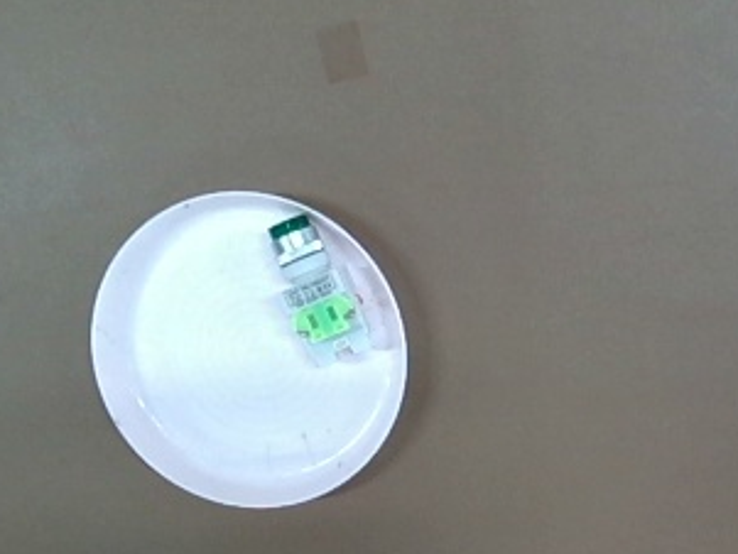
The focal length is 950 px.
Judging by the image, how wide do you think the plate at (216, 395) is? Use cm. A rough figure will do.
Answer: 18 cm
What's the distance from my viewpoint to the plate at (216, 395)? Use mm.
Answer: 572 mm
